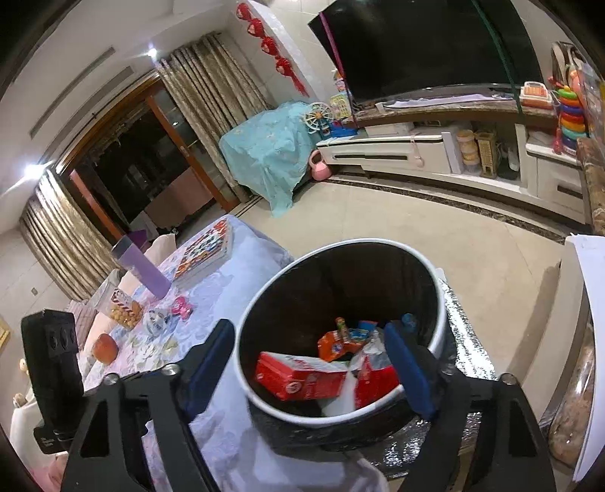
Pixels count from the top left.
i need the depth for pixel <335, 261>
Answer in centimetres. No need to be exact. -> Approximately 28 cm.
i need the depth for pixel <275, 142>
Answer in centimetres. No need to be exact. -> Approximately 177 cm.
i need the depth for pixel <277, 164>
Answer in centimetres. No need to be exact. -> Approximately 175 cm.
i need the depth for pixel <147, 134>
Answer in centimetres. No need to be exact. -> Approximately 250 cm.
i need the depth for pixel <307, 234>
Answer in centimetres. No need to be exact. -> Approximately 143 cm.
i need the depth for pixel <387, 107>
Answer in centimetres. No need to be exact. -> Approximately 105 cm.
